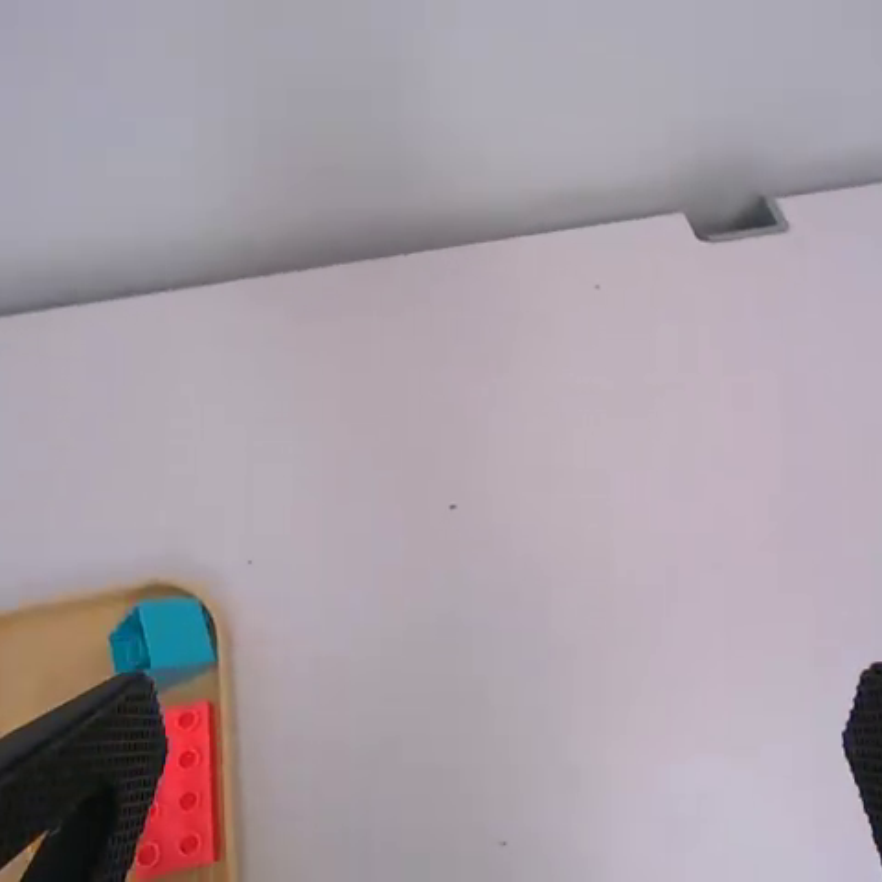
Operator: find the forward offset of the teal block seen at 179,631 from the fingertips along the gripper's axis
A. 17.9 cm
B. 5.0 cm
C. 11.7 cm
D. 7.6 cm
Robot: A
Operator: In this picture, the red studded brick seen at 184,791 is left of the gripper or right?
A. right
B. left
Robot: B
Operator: Align with the teal block seen at 179,631: left or right?
A. right
B. left
Robot: B
Operator: What's the approach-axis offset to the red studded brick seen at 184,791 from the fingertips?
A. 39.8 cm
B. 13.1 cm
C. 22.9 cm
Robot: B
